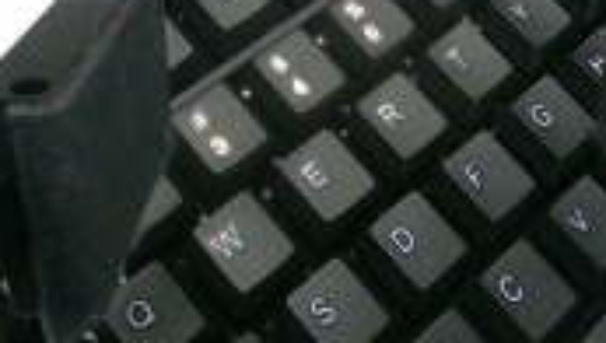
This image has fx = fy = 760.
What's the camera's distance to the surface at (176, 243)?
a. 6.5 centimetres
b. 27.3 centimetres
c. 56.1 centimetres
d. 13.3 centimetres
d. 13.3 centimetres
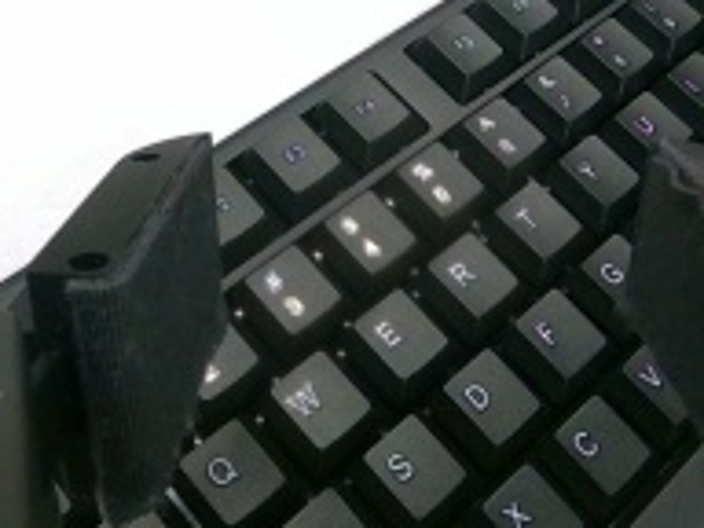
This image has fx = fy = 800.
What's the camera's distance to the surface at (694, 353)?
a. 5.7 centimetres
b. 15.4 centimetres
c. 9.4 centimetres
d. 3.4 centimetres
c. 9.4 centimetres
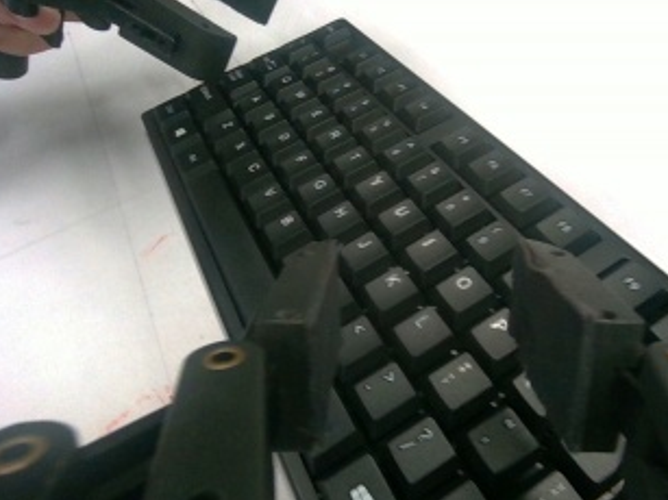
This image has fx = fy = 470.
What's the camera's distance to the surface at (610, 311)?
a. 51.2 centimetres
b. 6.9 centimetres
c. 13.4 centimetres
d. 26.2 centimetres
b. 6.9 centimetres
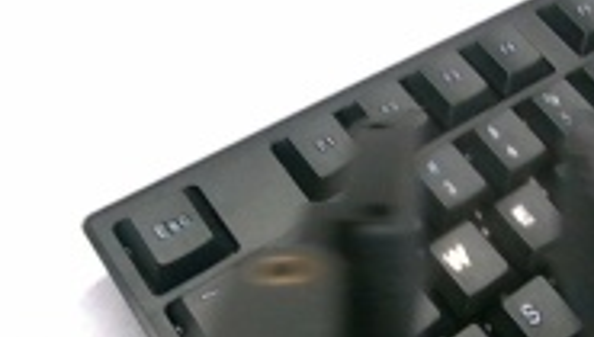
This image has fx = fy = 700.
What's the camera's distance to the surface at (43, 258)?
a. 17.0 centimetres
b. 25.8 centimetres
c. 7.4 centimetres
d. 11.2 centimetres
a. 17.0 centimetres
